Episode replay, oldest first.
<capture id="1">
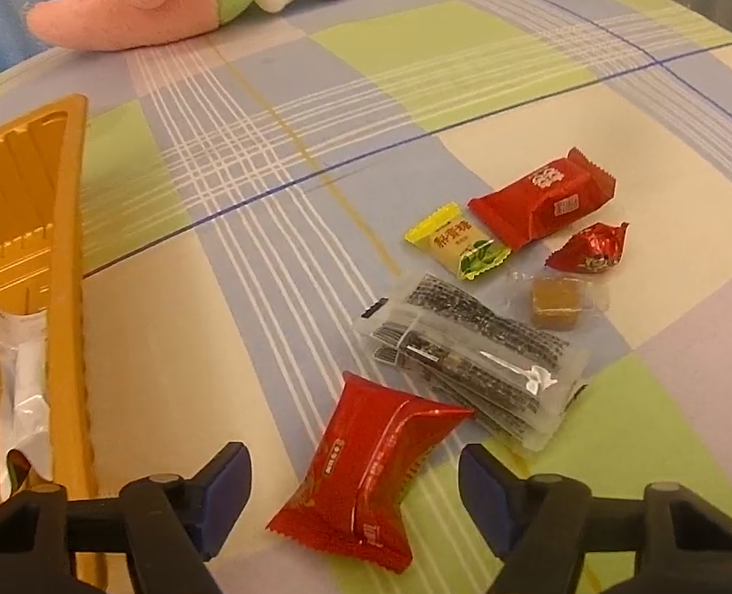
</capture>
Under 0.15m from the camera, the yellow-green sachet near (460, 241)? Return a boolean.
False

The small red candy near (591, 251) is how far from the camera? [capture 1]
0.226m.

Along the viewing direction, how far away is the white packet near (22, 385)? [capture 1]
0.192m.

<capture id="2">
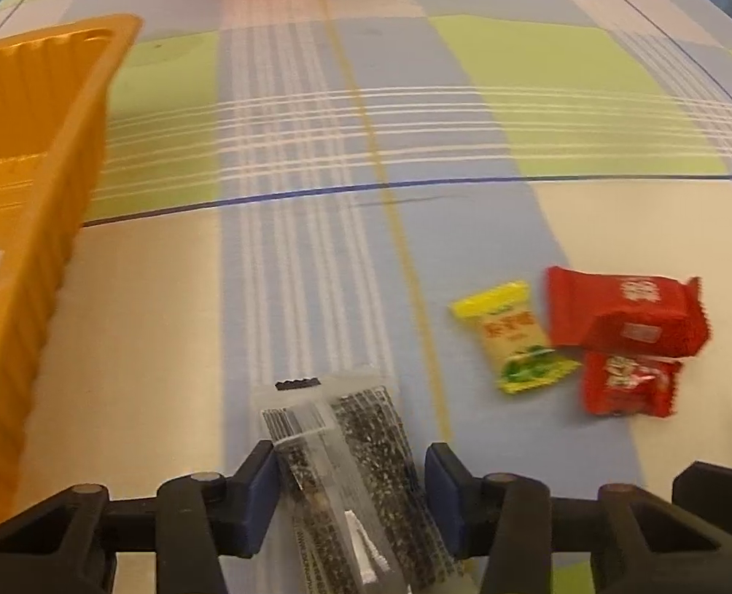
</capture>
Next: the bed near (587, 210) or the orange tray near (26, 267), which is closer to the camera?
The orange tray.

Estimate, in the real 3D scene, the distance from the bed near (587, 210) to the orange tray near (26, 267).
0.237m.

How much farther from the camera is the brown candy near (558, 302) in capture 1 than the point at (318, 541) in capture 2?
0.085m.

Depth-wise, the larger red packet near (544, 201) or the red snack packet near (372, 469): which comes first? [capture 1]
The red snack packet.

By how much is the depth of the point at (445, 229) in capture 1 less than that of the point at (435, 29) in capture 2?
0.096m.

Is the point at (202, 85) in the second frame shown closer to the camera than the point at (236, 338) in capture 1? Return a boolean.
False

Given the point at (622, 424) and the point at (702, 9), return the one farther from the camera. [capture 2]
The point at (702, 9).

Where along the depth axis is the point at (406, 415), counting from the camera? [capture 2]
0.185m.

